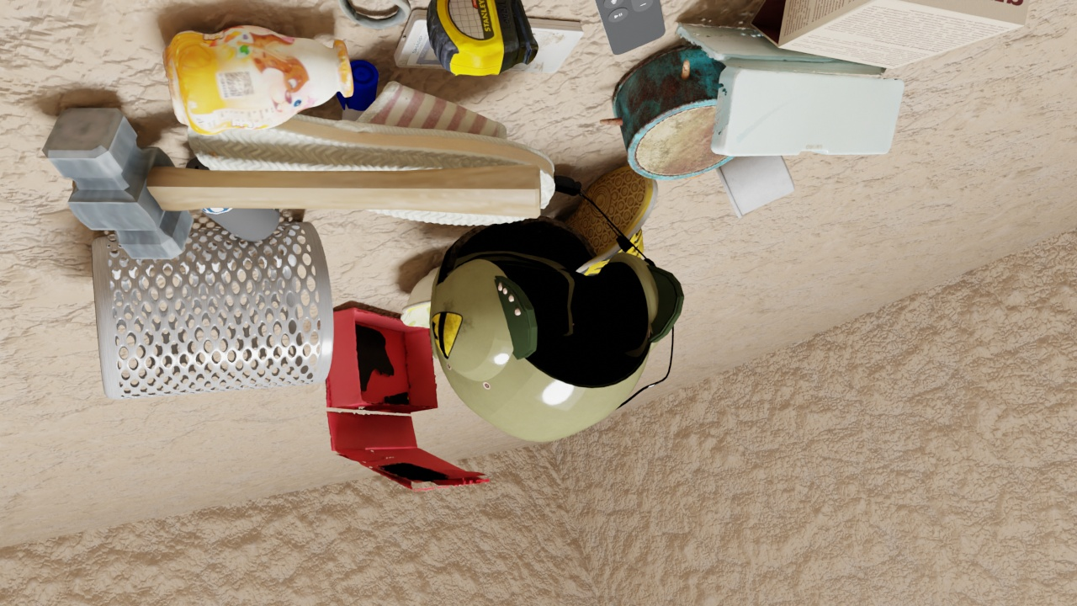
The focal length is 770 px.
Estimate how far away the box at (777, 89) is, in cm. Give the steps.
Opposite edges: (678, 26), (888, 151)
Physical size across the line of sight ≈ 20.3 cm
Size in the image = sqrt((888 - 678)^2 + (151 - 26)^2) = 244 px
Distance = focal length * physical size / size in the image = 770 * 20.3 / 244 = 64.1 cm
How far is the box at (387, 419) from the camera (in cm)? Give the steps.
Opposite edges: (350, 301), (427, 489)
Physical size across the line of sight ≈ 27.6 cm
Size in the image = sqrt((427 - 350)^2 + (489 - 301)^2) = 203 px
Distance = focal length * physical size / size in the image = 770 * 27.6 / 203 = 104.7 cm
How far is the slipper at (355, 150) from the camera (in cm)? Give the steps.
Opposite edges: (186, 131), (521, 219)
Physical size across the line of sight ≈ 25.6 cm
Size in the image = sqrt((521 - 186)^2 + (219 - 131)^2) = 346 px
Distance = focal length * physical size / size in the image = 770 * 25.6 / 346 = 57.0 cm
